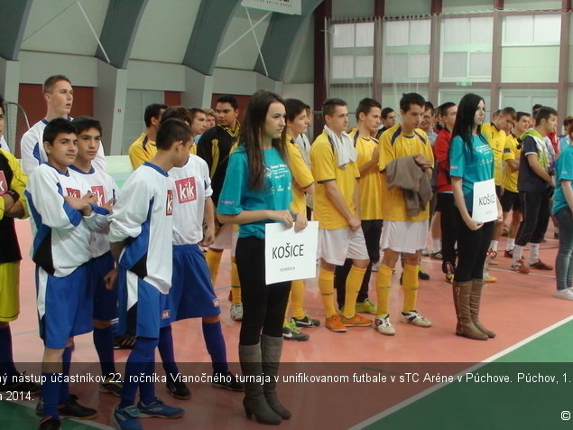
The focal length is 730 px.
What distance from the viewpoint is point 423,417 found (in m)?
4.00

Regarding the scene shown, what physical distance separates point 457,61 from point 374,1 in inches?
144

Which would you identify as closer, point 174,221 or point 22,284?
point 174,221

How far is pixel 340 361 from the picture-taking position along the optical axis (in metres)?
5.01

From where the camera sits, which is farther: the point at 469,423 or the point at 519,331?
the point at 519,331

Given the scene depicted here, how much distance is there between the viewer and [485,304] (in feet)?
21.7

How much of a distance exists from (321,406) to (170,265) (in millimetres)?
1201

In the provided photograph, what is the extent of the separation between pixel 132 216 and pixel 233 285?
258 cm

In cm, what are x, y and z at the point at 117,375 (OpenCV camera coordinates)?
(-102, 97, 450)

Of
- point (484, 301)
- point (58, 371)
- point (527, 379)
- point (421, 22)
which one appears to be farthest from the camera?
point (421, 22)

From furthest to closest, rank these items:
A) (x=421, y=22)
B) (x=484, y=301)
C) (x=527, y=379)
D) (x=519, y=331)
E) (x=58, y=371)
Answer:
(x=421, y=22) → (x=484, y=301) → (x=519, y=331) → (x=527, y=379) → (x=58, y=371)

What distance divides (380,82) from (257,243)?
20.8m

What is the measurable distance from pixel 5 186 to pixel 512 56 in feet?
64.6

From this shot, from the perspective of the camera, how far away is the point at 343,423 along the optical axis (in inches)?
155

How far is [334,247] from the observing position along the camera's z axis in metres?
5.61

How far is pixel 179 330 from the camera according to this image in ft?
19.3

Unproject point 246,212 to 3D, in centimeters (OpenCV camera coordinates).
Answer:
(-21, -1, 382)

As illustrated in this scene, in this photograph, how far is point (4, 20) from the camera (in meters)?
16.8

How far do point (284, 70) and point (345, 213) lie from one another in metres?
19.7

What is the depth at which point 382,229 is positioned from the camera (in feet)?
21.1

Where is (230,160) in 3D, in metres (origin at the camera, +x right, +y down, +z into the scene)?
(-0.29, -0.29, 3.88)

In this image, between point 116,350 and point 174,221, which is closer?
point 174,221

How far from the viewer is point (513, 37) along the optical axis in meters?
21.4
